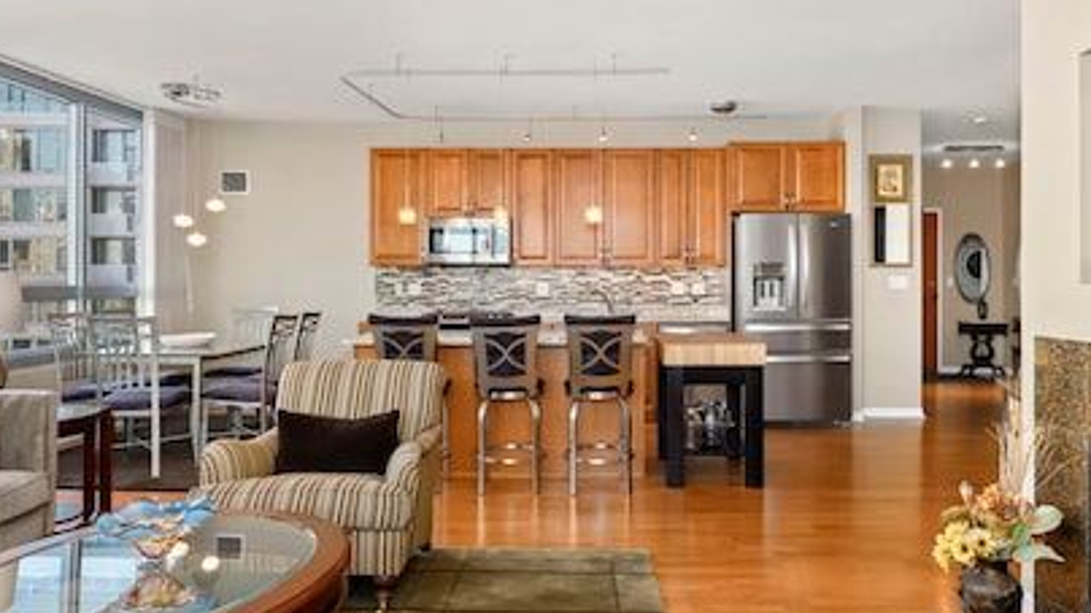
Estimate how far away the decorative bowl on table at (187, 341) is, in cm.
566.0
